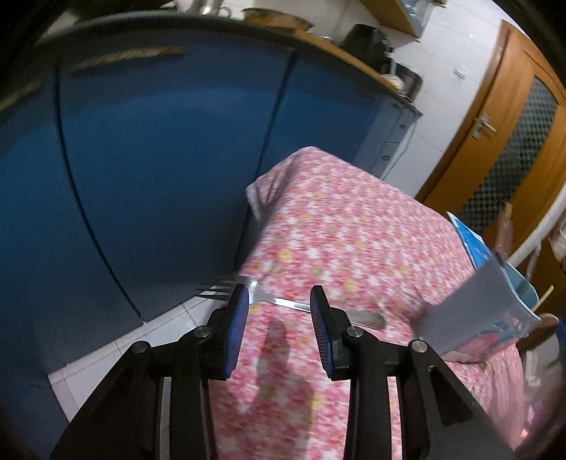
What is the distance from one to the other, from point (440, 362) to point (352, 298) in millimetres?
137

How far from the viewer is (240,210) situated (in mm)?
555

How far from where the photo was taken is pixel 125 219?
0.307 metres

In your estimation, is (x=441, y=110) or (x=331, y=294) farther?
(x=441, y=110)

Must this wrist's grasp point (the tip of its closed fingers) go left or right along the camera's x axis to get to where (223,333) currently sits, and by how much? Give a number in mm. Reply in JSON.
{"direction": "left", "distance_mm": 23}

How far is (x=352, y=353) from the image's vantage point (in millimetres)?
69

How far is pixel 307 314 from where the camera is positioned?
0.545ft

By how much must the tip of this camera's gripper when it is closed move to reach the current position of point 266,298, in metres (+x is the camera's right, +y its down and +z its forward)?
(-0.012, 0.014, 0.035)

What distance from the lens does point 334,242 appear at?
0.738 feet

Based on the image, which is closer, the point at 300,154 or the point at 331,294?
the point at 331,294

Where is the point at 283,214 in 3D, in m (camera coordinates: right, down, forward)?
(0.001, -0.023, 0.232)

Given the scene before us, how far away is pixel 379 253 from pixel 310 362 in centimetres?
15.6

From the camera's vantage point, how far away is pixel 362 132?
728 millimetres

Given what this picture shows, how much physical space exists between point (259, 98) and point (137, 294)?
1.745 ft

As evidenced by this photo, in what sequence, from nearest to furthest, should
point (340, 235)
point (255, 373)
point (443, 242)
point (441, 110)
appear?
point (255, 373) < point (340, 235) < point (443, 242) < point (441, 110)

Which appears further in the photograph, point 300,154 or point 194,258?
point 194,258

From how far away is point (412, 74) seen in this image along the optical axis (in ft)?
2.640

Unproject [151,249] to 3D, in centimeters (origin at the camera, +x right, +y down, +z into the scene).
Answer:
(-28.0, 3.0, 40.6)

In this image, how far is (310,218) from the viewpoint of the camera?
0.785ft

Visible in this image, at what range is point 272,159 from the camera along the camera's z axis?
0.500 metres

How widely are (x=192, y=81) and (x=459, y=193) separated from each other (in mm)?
1464

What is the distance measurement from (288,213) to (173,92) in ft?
0.765

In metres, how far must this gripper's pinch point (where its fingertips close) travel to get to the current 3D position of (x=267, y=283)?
0.047

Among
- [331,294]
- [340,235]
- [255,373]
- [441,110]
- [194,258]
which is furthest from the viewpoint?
[441,110]

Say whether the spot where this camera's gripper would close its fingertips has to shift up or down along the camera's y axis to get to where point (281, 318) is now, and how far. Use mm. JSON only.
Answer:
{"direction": "down", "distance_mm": 28}

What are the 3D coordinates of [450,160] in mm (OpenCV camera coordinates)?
(1034, -463, 977)

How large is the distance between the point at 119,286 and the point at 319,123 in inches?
25.22
